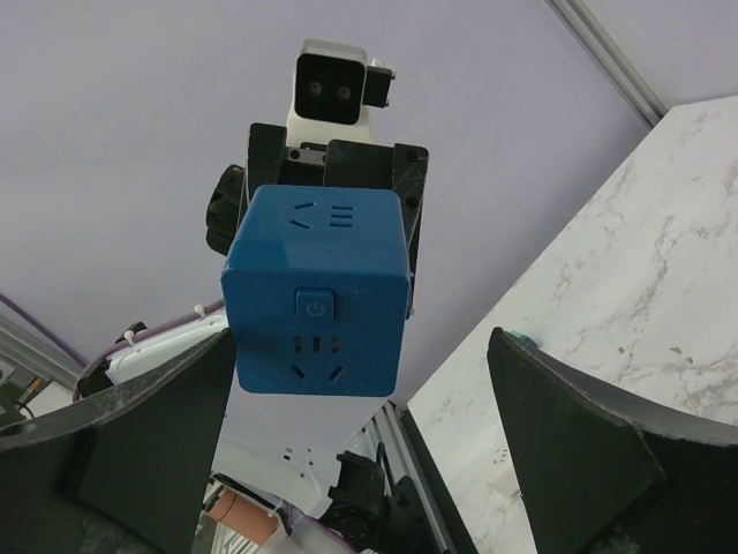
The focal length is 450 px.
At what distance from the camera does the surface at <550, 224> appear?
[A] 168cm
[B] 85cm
B

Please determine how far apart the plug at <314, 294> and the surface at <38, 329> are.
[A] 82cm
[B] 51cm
A

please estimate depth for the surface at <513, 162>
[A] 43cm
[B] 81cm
B

